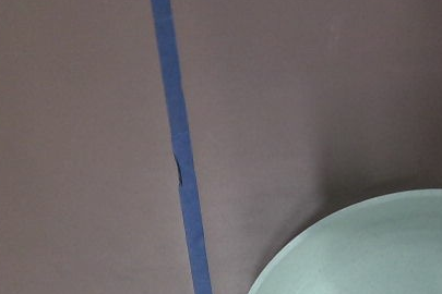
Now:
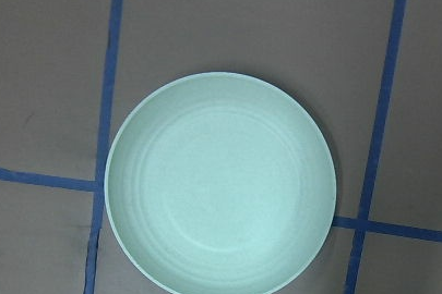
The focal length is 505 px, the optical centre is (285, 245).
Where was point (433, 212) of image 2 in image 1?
out of view
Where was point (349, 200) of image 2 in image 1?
out of view
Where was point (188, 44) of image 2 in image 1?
[310, 144]
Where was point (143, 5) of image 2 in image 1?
[220, 100]
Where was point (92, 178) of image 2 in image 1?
out of view
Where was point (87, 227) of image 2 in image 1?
out of view
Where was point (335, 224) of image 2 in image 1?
out of view
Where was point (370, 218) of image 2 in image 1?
out of view
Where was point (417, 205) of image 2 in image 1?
out of view
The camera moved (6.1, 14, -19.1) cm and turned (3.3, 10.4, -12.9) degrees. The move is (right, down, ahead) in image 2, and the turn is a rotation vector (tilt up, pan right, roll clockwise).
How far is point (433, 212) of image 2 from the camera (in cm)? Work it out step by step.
In image 1: out of view, so can't triangulate
Depth by eye ≈ 46.0 cm
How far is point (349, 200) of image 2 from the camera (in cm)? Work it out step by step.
In image 1: out of view, so can't triangulate
Depth by eye ≈ 46.0 cm
